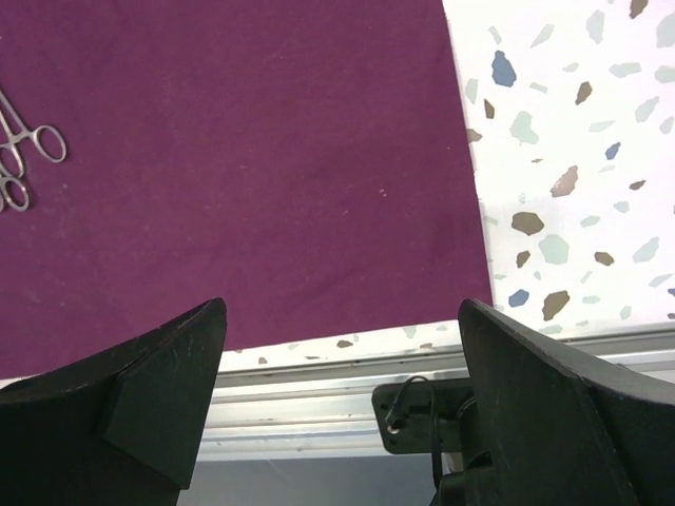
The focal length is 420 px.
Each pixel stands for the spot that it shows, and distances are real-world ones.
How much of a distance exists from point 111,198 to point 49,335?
173mm

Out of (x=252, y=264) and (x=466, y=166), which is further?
(x=252, y=264)

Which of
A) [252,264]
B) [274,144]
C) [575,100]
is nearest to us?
[575,100]

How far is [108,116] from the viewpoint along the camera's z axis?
0.302 m

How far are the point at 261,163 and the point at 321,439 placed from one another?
25.7cm

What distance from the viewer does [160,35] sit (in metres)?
0.273

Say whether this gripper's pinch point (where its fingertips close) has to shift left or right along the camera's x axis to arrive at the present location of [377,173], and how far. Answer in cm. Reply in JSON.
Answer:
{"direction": "right", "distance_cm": 2.3}

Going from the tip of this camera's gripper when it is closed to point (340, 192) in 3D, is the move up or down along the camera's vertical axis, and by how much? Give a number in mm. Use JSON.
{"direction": "up", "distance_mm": 65}

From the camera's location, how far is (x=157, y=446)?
9.5 centimetres

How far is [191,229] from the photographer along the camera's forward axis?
1.068ft

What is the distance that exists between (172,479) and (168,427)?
0.014 meters

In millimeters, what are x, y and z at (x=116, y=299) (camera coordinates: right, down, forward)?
(-204, 36, 366)

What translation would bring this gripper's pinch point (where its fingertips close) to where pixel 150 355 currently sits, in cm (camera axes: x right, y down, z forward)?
(-4.3, 0.4, -5.7)

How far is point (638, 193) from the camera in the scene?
260 millimetres

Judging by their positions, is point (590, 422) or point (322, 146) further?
point (322, 146)

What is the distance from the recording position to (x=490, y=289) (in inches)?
11.92

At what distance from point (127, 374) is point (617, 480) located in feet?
0.295

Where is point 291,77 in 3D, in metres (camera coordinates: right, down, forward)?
(-0.035, -0.119, 0.270)

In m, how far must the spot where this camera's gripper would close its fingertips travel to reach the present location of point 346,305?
0.179

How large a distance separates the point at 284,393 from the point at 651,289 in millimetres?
300

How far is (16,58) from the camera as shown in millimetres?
297

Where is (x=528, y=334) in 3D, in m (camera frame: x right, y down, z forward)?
(0.047, 0.019, 0.106)

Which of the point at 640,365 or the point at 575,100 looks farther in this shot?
the point at 640,365

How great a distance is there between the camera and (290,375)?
36.8 centimetres

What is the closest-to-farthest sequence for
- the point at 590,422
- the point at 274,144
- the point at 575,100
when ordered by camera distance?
the point at 590,422 < the point at 575,100 < the point at 274,144

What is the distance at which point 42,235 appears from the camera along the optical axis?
1.157ft

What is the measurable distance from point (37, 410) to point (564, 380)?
8.8 cm
